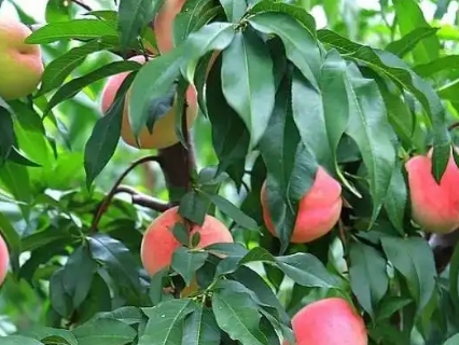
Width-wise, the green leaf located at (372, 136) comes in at 0.030 meters.
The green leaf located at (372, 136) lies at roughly 1.003 meters from the camera.
